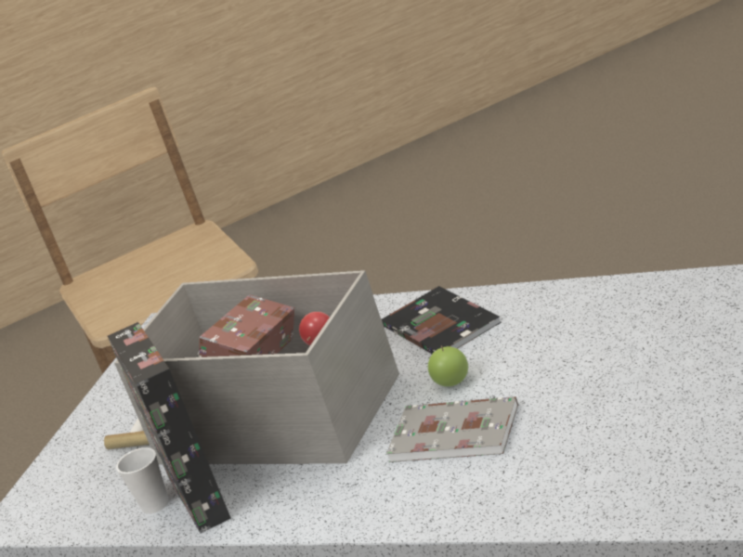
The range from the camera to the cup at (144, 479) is 2.52 meters.
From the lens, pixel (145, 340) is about 2.45 meters away.
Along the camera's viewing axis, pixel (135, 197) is 4.95 meters out.
